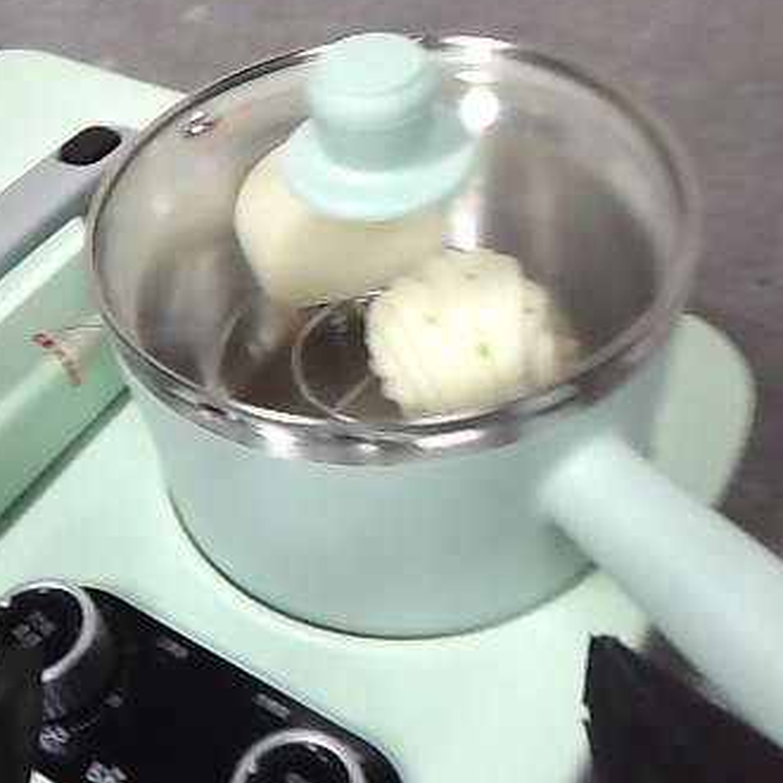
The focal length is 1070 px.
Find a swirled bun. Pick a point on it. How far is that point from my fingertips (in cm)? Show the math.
Where the fingertips would meet: pixel (317, 675), depth ~ 12.3 cm
Swirled bun: pixel (473, 335), depth ~ 28.3 cm
Forward = object depth - fingertip depth = 28.3 - 12.3 = 16.0 cm
Right of the fingertips ~ 4.3 cm
Down from the fingertips ~ -5.2 cm
Total distance = sqrt(forward**2 + right**2 + down**2) = sqrt(16.0**2 + 4.3**2 + (-5.2)**2) = 17.4 cm
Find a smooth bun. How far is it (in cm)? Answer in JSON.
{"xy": [302, 236], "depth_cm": 32.3}
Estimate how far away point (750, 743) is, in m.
0.094
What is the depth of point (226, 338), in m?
0.329
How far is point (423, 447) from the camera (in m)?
0.235
